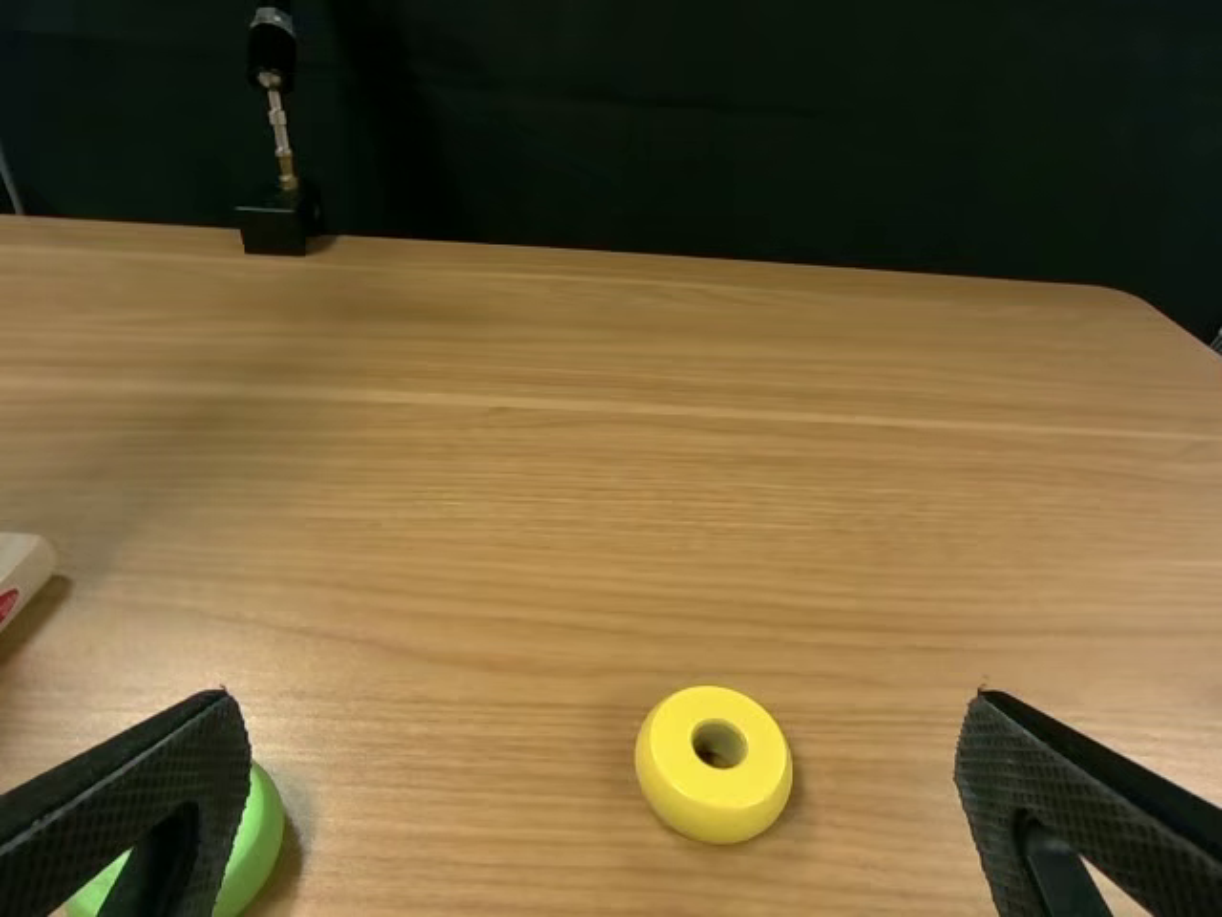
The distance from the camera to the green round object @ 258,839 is 19.9 cm.
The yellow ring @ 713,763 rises 2.2 cm from the tabletop.
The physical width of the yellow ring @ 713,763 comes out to 4.7 cm.
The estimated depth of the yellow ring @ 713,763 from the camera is 23.8 cm.
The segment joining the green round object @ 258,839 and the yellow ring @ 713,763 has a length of 13.5 cm.
